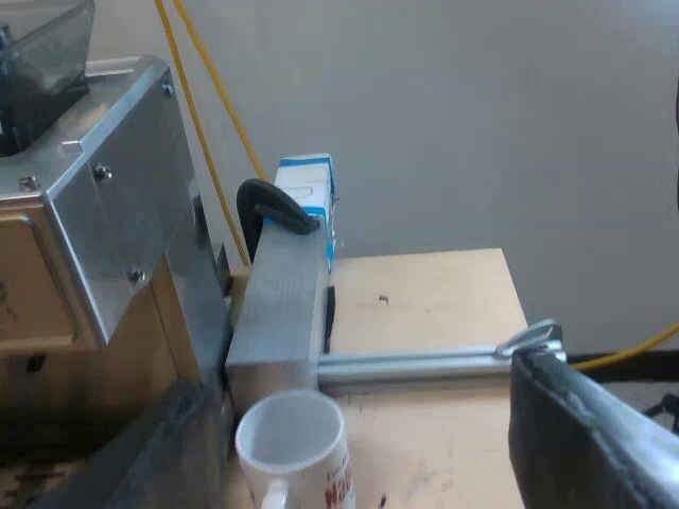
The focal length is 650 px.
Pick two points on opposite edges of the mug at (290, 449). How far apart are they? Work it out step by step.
True span ≈ 8.3 cm
Opposite edges: (236, 449), (348, 449)
Span in the image = 348 − 236 = 112 px
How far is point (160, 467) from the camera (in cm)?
8.4
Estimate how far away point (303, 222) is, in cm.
75.8
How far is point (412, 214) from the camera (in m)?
1.443
